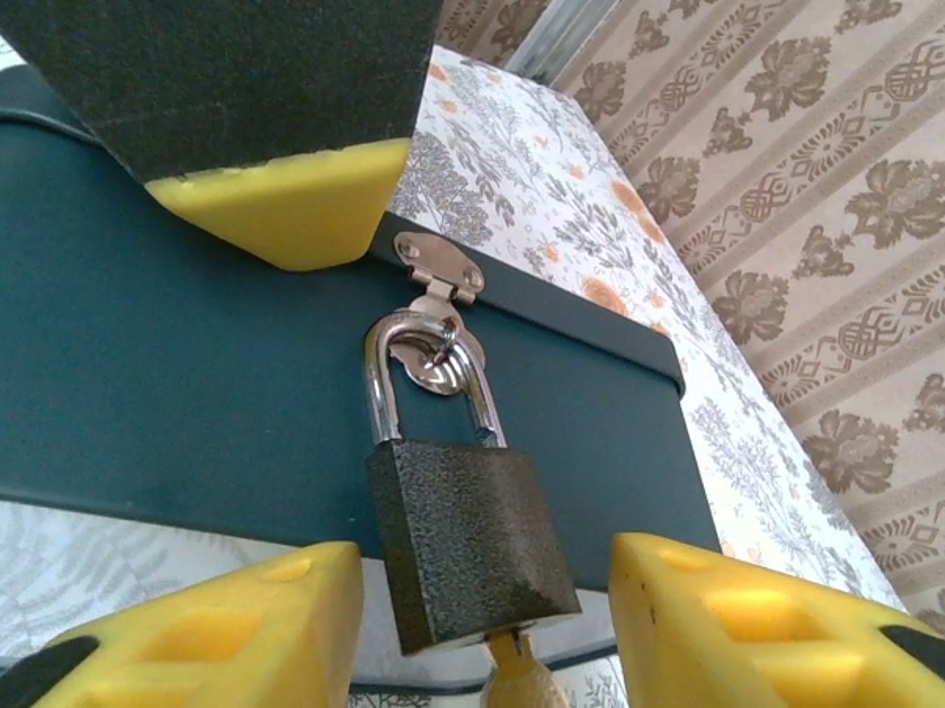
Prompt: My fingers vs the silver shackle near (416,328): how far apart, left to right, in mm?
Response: left by 13 millimetres

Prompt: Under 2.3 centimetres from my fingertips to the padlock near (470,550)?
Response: yes

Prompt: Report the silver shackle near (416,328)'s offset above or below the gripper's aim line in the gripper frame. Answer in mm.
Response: up by 23 millimetres

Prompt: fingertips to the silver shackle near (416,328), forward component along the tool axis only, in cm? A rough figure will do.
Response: 4 centimetres

